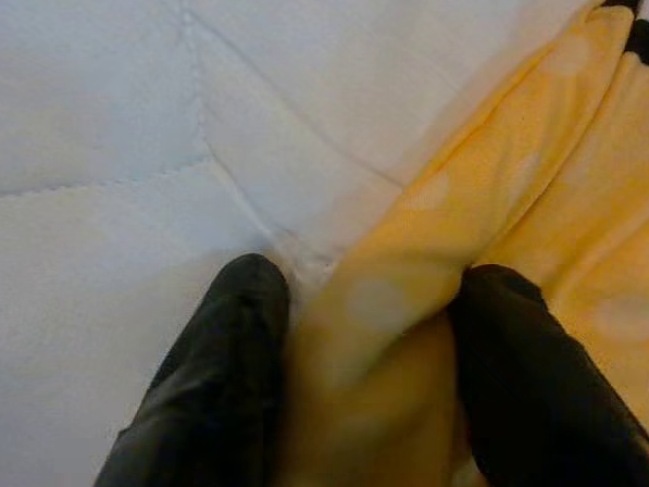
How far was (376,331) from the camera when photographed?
76 mm

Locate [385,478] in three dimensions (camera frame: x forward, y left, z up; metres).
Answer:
(0.073, -0.010, -0.040)

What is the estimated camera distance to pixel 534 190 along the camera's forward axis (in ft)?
0.305

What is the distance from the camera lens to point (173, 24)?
0.089m

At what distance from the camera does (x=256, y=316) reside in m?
0.075

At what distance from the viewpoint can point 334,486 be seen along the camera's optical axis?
0.071 metres

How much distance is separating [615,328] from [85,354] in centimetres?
11.3

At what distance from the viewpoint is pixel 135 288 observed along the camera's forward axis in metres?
0.092

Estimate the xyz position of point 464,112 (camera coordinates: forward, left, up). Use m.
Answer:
(0.095, -0.031, 0.029)

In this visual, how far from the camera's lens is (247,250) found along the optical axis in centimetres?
9.7

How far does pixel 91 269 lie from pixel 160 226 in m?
0.016

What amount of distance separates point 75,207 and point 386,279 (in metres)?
0.065

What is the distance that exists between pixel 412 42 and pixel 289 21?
0.028m

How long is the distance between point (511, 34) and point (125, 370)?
0.110 meters

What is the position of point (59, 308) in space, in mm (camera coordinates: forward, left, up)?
(88, 53, -13)

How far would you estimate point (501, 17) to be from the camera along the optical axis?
0.322 ft

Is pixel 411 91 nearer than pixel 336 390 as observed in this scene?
No

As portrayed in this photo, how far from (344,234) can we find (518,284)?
0.116 ft

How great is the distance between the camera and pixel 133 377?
0.296 feet
